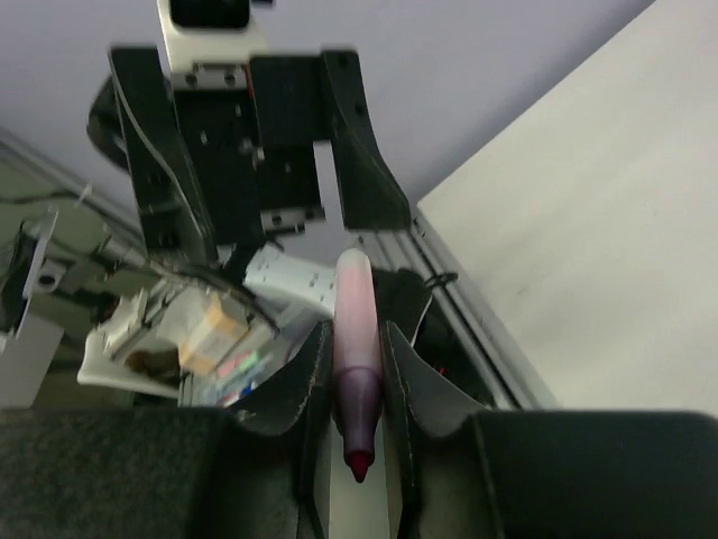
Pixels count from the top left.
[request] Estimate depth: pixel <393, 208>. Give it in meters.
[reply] 0.190 meters.
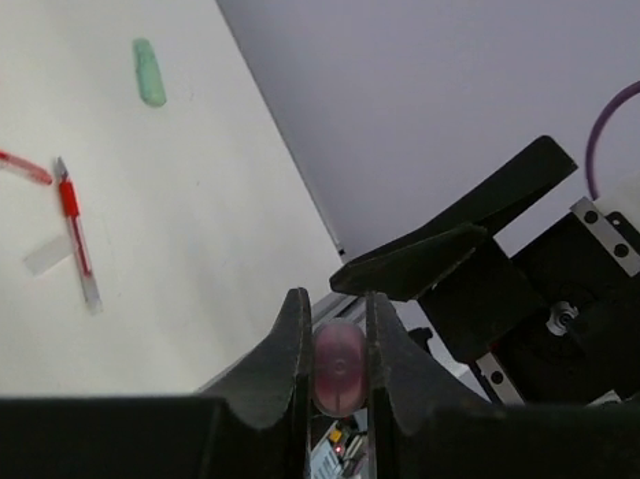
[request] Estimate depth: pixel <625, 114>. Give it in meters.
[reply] 0.698 meters.
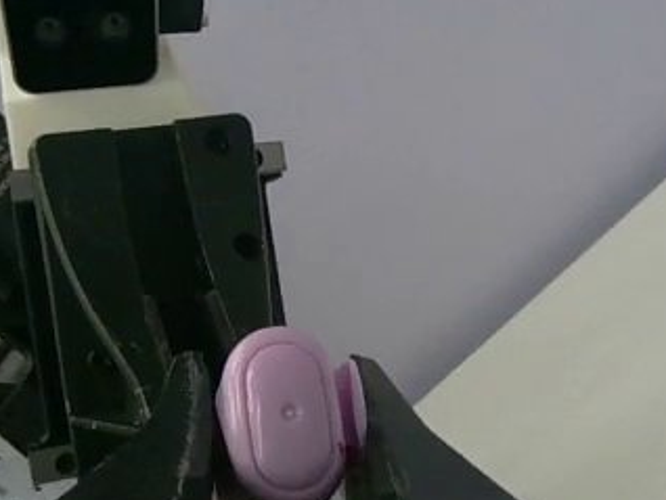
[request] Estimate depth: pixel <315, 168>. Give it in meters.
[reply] 0.776 meters.
